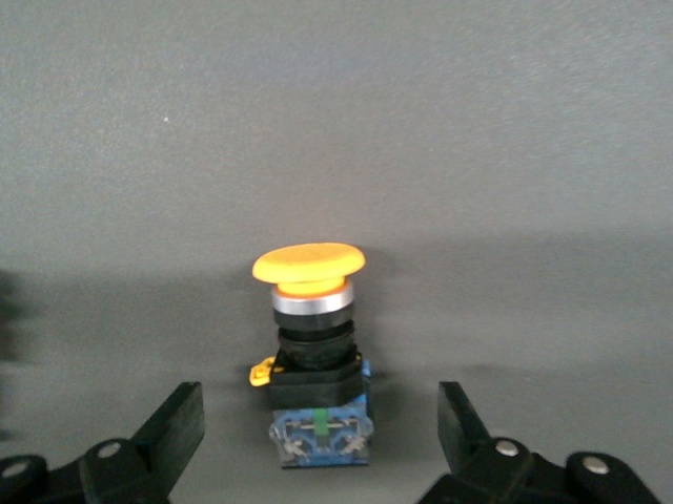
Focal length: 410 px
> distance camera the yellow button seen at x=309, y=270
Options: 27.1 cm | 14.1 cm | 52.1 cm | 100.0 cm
14.1 cm
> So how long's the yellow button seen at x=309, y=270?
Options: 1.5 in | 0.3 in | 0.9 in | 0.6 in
1.5 in
